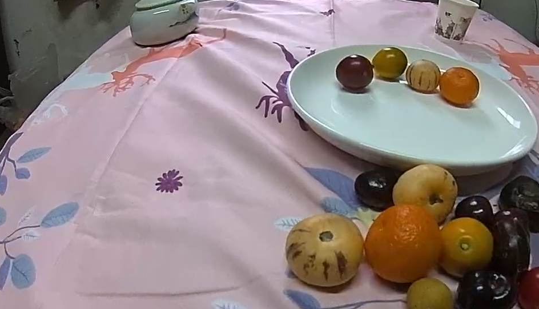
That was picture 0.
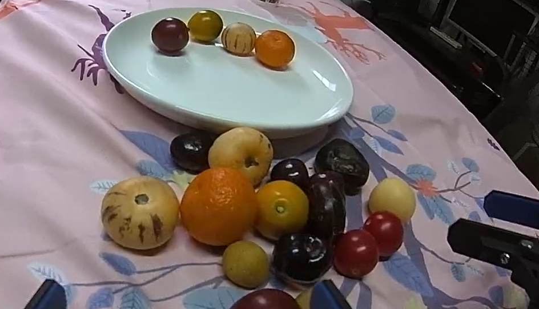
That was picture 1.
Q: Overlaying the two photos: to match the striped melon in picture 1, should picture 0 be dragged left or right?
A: left
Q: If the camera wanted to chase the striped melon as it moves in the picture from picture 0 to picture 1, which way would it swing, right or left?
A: left
